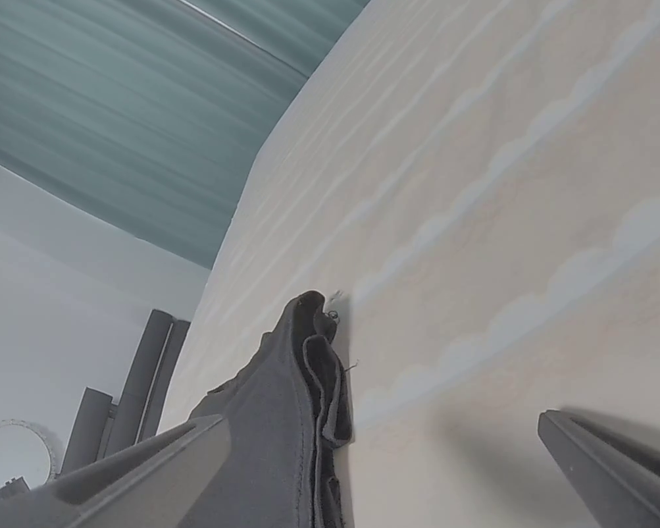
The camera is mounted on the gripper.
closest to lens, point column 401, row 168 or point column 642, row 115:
point column 642, row 115
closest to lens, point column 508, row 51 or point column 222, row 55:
point column 508, row 51
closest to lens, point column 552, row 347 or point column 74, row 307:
point column 552, row 347
